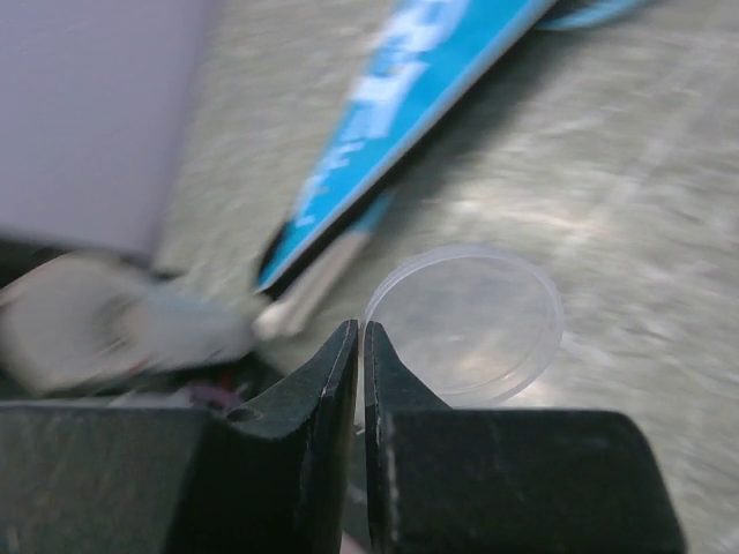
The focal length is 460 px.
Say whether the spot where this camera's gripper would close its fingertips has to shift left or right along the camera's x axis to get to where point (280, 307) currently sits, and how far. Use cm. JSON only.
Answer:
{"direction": "left", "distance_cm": 10.6}

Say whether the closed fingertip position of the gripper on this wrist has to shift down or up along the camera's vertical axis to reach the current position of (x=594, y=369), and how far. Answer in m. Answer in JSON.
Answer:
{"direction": "down", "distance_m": 0.059}

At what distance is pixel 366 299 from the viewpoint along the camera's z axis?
1.676ft

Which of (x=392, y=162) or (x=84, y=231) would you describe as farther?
(x=84, y=231)

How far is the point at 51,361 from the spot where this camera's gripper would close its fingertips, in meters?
0.191

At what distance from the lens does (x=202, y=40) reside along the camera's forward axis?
2.559 feet

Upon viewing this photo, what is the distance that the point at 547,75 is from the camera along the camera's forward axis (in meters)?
0.409

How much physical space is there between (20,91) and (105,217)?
0.685ft

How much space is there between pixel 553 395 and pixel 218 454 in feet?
1.294

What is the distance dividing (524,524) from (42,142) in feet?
2.720

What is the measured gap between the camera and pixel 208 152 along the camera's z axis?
0.728 m

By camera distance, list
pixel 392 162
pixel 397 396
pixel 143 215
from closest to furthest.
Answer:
pixel 397 396
pixel 392 162
pixel 143 215

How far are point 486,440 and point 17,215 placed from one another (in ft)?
2.734

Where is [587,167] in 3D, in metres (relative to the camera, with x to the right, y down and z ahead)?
(0.177, -0.090, 0.383)

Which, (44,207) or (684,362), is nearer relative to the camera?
(684,362)

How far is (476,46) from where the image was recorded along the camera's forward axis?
395 mm

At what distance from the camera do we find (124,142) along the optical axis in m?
0.737

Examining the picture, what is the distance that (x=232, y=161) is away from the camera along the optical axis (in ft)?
2.251

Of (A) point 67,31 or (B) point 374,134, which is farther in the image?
(A) point 67,31

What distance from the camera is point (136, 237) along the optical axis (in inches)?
31.51

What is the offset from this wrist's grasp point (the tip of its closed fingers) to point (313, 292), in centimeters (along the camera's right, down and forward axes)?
(-6.9, 0.2, 37.5)

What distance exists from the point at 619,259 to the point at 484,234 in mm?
120

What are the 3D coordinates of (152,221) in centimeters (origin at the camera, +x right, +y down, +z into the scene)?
(-40.5, -9.6, 81.3)

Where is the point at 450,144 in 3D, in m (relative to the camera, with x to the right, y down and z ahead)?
(0.074, -0.132, 0.463)

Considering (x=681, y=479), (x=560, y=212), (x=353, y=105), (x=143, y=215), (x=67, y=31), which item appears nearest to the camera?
(x=681, y=479)

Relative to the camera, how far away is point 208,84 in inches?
29.35

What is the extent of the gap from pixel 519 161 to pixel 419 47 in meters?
0.151
